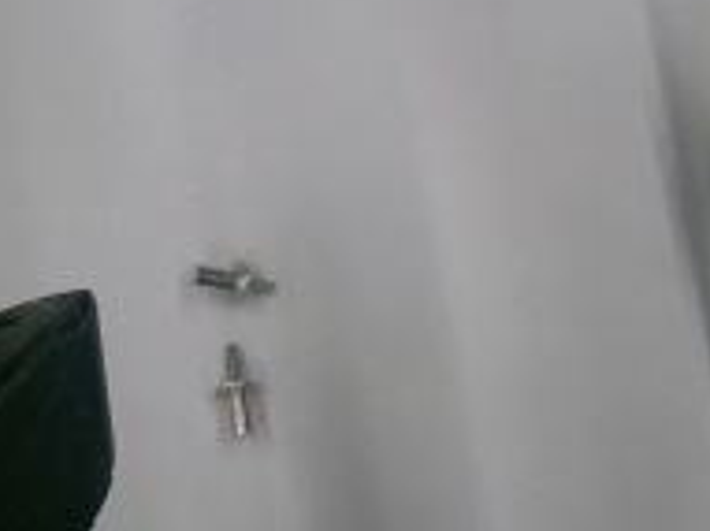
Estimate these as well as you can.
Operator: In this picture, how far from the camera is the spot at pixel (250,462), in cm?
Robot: 16.8 centimetres
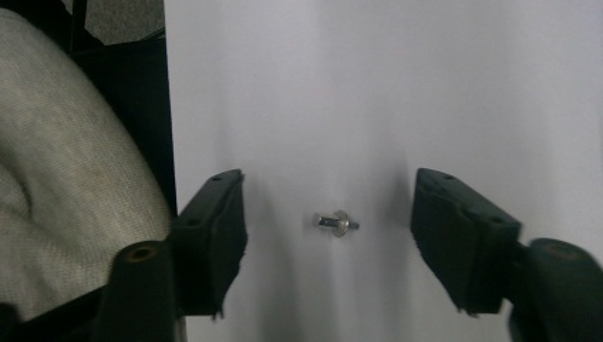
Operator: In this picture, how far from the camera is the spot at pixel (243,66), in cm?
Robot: 11.0 centimetres
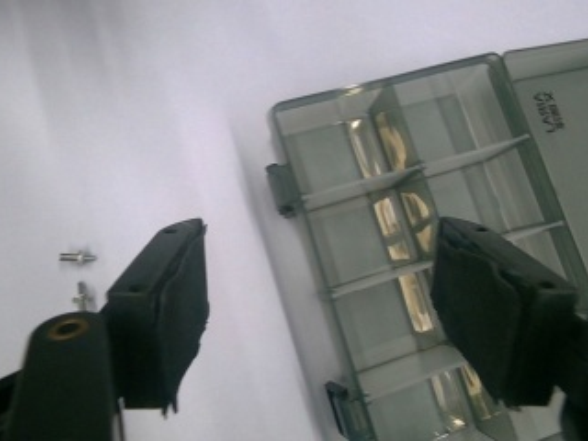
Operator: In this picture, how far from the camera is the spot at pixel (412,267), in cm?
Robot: 22.3 centimetres
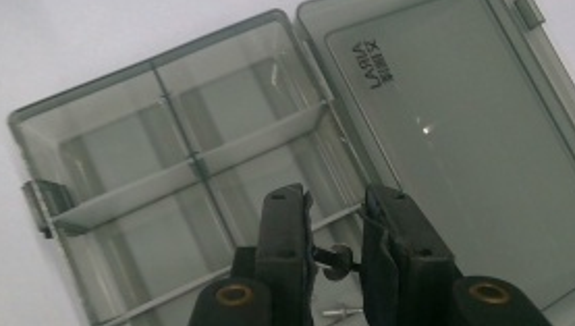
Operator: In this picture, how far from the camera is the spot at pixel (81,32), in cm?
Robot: 24.6 centimetres
